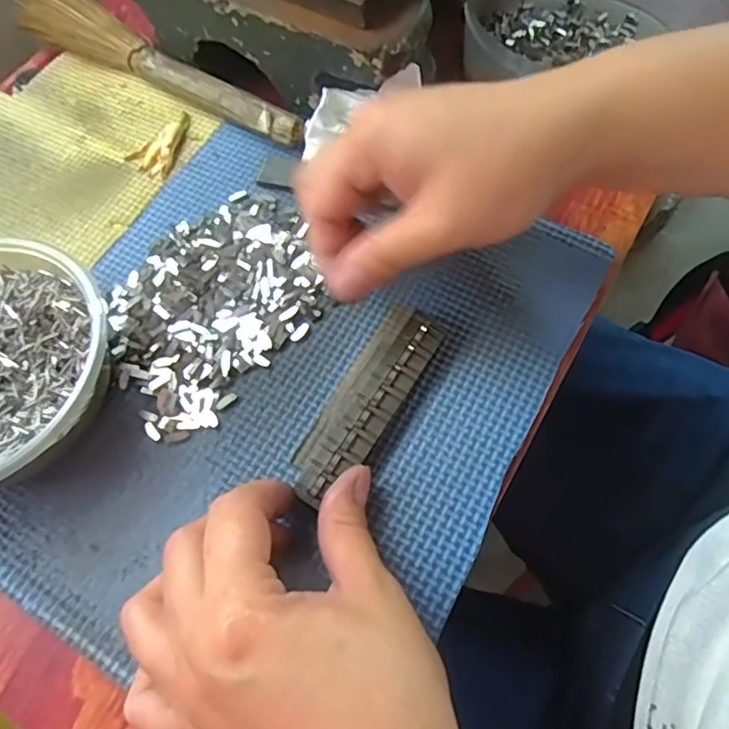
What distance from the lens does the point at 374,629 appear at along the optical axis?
0.623 feet

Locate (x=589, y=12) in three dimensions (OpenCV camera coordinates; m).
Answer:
(0.144, -0.225, 0.377)

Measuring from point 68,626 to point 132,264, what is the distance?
0.560 ft

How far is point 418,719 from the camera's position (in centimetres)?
17.9

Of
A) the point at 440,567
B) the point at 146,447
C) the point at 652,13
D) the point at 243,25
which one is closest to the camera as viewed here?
the point at 440,567

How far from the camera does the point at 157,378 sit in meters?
0.283

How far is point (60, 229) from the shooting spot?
331mm

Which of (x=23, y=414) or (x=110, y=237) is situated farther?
(x=110, y=237)

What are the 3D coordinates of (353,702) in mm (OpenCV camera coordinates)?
(-3, 95, 173)

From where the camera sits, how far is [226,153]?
1.133 feet

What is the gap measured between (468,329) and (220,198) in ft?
0.507

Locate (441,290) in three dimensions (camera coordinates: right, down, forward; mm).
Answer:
(38, -37, 297)

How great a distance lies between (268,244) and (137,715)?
20.1 centimetres

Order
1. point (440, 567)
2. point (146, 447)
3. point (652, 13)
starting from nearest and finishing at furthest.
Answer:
point (440, 567) → point (146, 447) → point (652, 13)

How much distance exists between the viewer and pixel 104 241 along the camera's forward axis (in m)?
0.327

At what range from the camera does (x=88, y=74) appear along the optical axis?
0.383 meters

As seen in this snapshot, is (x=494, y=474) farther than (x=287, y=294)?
No

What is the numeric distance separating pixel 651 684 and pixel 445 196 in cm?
23.2

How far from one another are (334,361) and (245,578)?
120 millimetres

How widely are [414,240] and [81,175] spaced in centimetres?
22.4

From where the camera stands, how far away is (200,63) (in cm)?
35.8

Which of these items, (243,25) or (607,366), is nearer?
(243,25)

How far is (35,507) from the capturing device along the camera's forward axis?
267 millimetres
